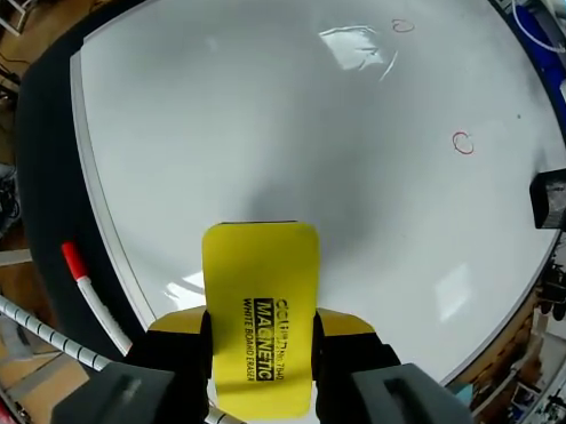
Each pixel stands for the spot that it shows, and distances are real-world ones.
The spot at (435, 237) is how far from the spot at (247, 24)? 27.0 centimetres
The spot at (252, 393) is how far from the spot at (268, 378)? 1.2 centimetres
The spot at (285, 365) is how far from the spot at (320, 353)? 2.4 centimetres
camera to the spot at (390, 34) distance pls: 19.7 centimetres
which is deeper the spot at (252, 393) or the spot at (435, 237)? The spot at (435, 237)
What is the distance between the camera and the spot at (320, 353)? 7.4 centimetres
